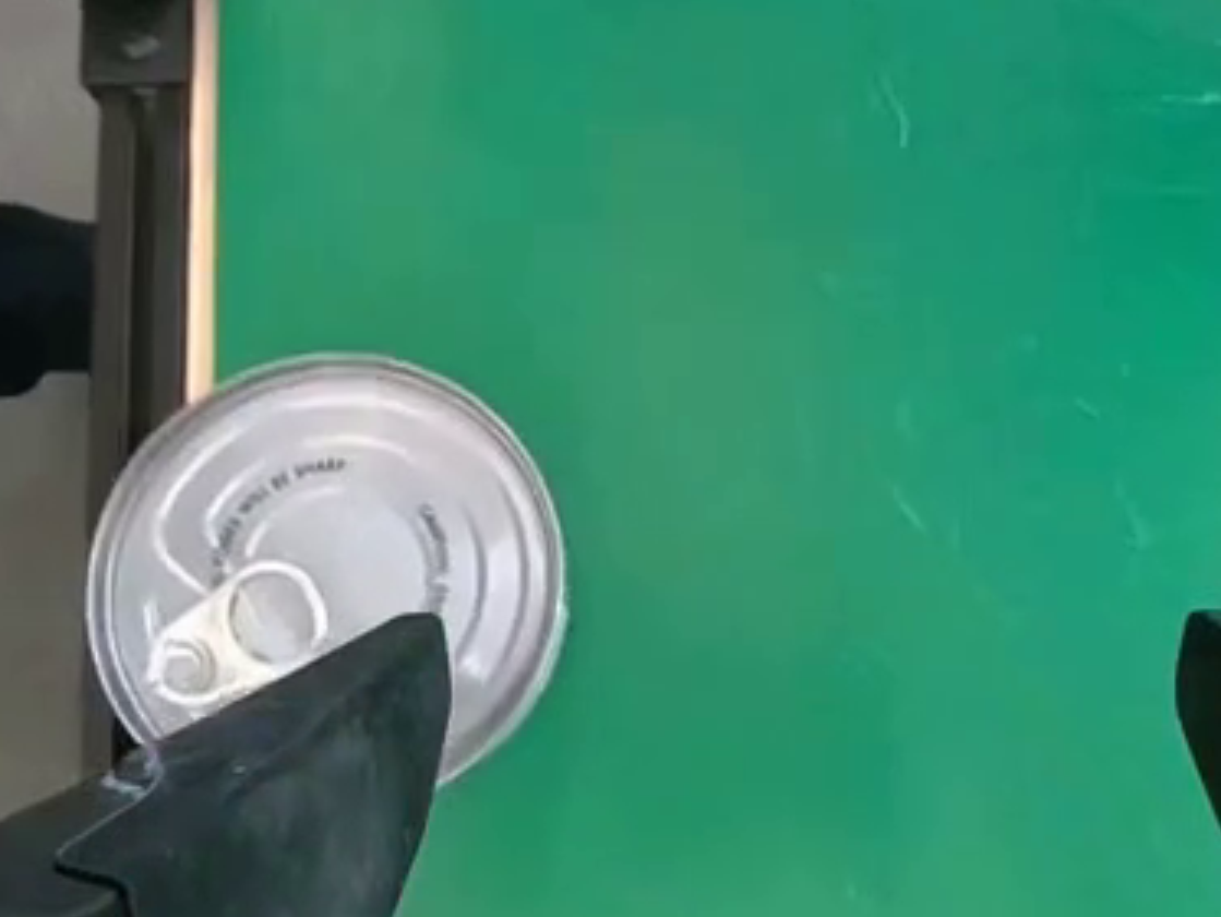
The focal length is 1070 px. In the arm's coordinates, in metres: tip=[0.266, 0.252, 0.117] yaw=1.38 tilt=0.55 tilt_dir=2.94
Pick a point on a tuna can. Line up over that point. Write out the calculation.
Tuna can: at (332, 505)
Spot straight below the gripper: (783, 694)
Offset right in the picture ≈ -0.089 m
Offset up in the picture ≈ 0.035 m
Picture right, in the arm's axes = (cos(yaw), sin(yaw)) = (cos(1.38), sin(1.38)) = (0.190, 0.982)
Picture up, in the arm's axes = (-sin(yaw), cos(yaw)) = (-0.982, 0.190)
Move = offset right × picture right + offset up × picture up = -0.089 × (0.190, 0.982) + 0.035 × (-0.982, 0.190) = (-0.051, -0.081) m
Target = tip + move = (0.266, 0.252) + (-0.051, -0.081) = (0.215, 0.171) m
Length of the move = √((-0.051)² + (-0.081)²) = 0.096 m
Lined up already (within 0.02 m)? 0.096 ≥ 0.02, so no
